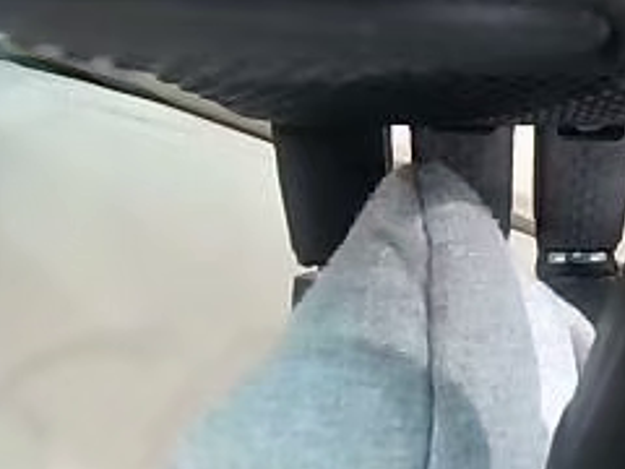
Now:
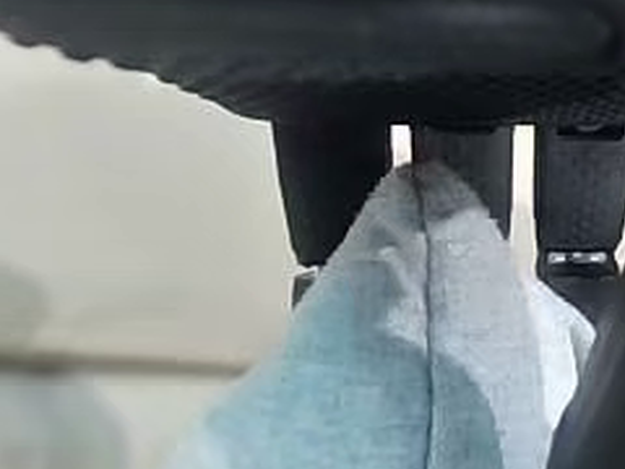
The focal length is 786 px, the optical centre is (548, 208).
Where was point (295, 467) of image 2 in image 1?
moved
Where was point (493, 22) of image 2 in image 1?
on the gripper
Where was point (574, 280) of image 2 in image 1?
on the gripper
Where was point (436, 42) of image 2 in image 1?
on the gripper
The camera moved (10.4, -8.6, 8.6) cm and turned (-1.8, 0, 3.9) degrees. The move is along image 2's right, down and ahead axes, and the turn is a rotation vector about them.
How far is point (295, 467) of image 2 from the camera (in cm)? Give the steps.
Match in image 1: it moved, so can't triangulate
Depth ≈ 8.2 cm
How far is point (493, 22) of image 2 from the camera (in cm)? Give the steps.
Match in image 1: it moves with the camera, so can't triangulate
Depth ≈ 6.5 cm
